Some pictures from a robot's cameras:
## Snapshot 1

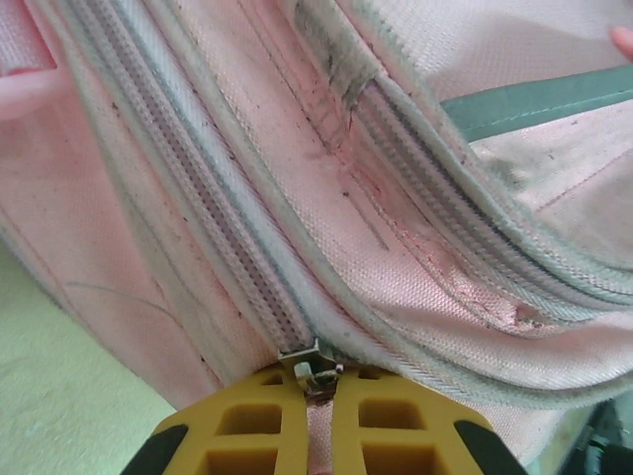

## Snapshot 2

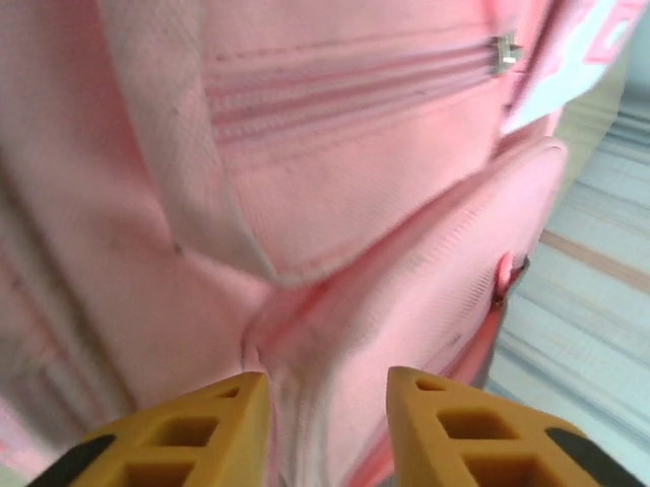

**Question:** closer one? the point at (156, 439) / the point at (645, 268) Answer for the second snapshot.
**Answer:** point at (156, 439)

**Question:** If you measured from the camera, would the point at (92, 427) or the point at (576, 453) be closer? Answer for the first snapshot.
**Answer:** point at (92, 427)

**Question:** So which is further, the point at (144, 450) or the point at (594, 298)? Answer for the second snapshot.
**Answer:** point at (594, 298)

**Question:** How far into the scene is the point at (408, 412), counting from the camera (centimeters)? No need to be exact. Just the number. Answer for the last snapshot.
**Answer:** 7

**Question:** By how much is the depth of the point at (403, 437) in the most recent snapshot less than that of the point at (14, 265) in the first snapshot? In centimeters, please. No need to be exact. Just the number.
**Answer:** 6

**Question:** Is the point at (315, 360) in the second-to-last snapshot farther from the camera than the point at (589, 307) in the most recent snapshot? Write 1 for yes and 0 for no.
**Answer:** 0

